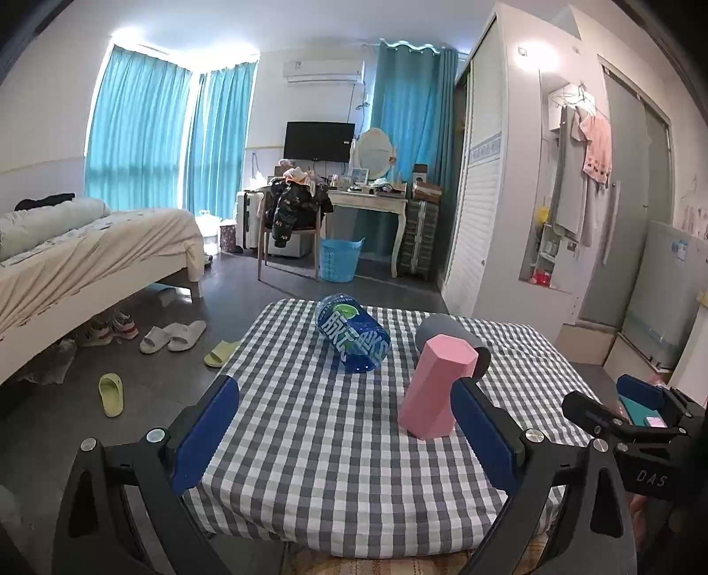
Tell me how far into the scene point x=184, y=185 sits, measured from the camera.
Answer: Somewhere near 2.97 m.
Tell me how far into the scene point x=473, y=113 sits, measured from the camera.
Answer: Somewhere near 1.51 m.
Tell me how far into the scene point x=305, y=262 sits, measured from the camera.
Answer: Somewhere near 2.56 m.
Tell me how far into the scene point x=405, y=212 sits, measured from the camera.
Answer: Somewhere near 2.26 m.
Tell me how far into the scene point x=213, y=238 sits, measured from the camera.
Answer: Somewhere near 2.64 m.
Tell me how far into the scene point x=165, y=184 sits, measured from the camera.
Answer: Somewhere near 2.65 m.
From where this photo was taken, how far away is point x=467, y=193?
Answer: 1.70 m.
